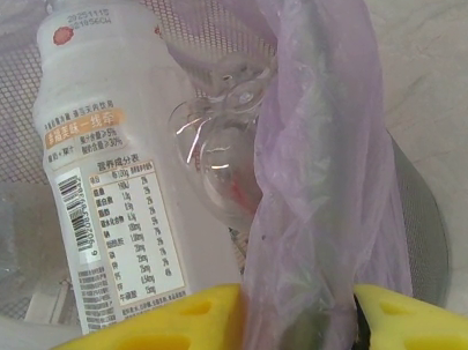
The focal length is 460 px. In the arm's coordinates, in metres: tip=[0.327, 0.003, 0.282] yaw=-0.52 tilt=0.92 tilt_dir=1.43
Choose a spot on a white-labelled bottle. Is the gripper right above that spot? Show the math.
White-labelled bottle: at (97, 170)
Spot straight below the gripper: (295, 307)
Error right in the image ~ -0.090 m
Error up in the image ~ 0.049 m
Image right, in the arm's axes = (cos(yaw), sin(yaw)) = (cos(-0.52), sin(-0.52)) = (0.868, -0.497)
Image up, in the arm's axes = (-sin(yaw), cos(yaw)) = (0.497, 0.868)
Move = error right * image right + error up * image up = -0.090 * (0.868, -0.497) + 0.049 * (0.497, 0.868) = (-0.054, 0.087) m
New position = tip + move = (0.327, 0.003) + (-0.054, 0.087) = (0.273, 0.090) m
Length of the move = sqrt((-0.054)**2 + 0.087**2) = 0.102 m
Lined up (within 0.02 m)? 0.102 >= 0.02, so no
